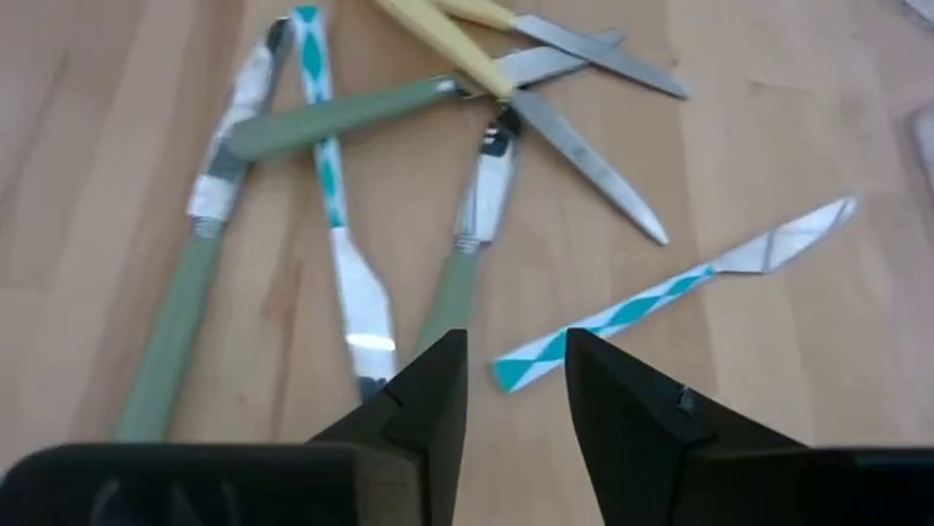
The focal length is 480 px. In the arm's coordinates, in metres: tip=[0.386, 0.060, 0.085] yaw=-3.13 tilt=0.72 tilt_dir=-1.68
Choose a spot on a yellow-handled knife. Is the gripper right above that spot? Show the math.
Yellow-handled knife: pixel (599, 168)
Going straight down, the gripper lands at: (469, 387)
Gap right in the picture ~ 0.064 m
Gap up in the picture ~ 0.106 m
Picture right, in the arm's axes = (cos(yaw), sin(yaw)) = (cos(-3.13), sin(-3.13)) = (-1.000, -0.012)
Picture up, in the arm's axes = (-sin(yaw), cos(yaw)) = (0.012, -1.000)
Move = gap right * picture right + gap up * picture up = 0.064 * (-1.000, -0.012) + 0.106 * (0.012, -1.000) = (-0.063, -0.107) m
Target = tip + move = (0.386, 0.060) + (-0.063, -0.107) = (0.323, -0.047) m
Length of the move = sqrt((-0.063)**2 + (-0.107)**2) = 0.124 m
Lined up (within 0.02 m)? 0.124 >= 0.02, so no
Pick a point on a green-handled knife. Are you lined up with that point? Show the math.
Green-handled knife: pixel (143, 421)
Going straight down, the gripper lands at: (469, 387)
Gap right in the picture ~ -0.117 m
Gap up in the picture ~ -0.016 m
Picture right, in the arm's axes = (cos(yaw), sin(yaw)) = (cos(-3.13), sin(-3.13)) = (-1.000, -0.012)
Picture up, in the arm's axes = (-sin(yaw), cos(yaw)) = (0.012, -1.000)
Move = gap right * picture right + gap up * picture up = -0.117 * (-1.000, -0.012) + (-0.016) * (0.012, -1.000) = (0.117, 0.017) m
Target = tip + move = (0.386, 0.060) + (0.117, 0.017) = (0.503, 0.077) m
Length of the move = sqrt(0.117**2 + 0.017**2) = 0.118 m
Lined up (within 0.02 m)? 0.118 >= 0.02, so no
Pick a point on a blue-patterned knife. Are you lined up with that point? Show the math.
Blue-patterned knife: pixel (780, 243)
Going straight down, the gripper lands at: (469, 387)
Gap right in the picture ~ 0.160 m
Gap up in the picture ~ 0.074 m
Picture right, in the arm's axes = (cos(yaw), sin(yaw)) = (cos(-3.13), sin(-3.13)) = (-1.000, -0.012)
Picture up, in the arm's axes = (-sin(yaw), cos(yaw)) = (0.012, -1.000)
Move = gap right * picture right + gap up * picture up = 0.160 * (-1.000, -0.012) + 0.074 * (0.012, -1.000) = (-0.159, -0.076) m
Target = tip + move = (0.386, 0.060) + (-0.159, -0.076) = (0.227, -0.016) m
Length of the move = sqrt((-0.159)**2 + (-0.076)**2) = 0.176 m
Lined up (within 0.02 m)? 0.176 >= 0.02, so no
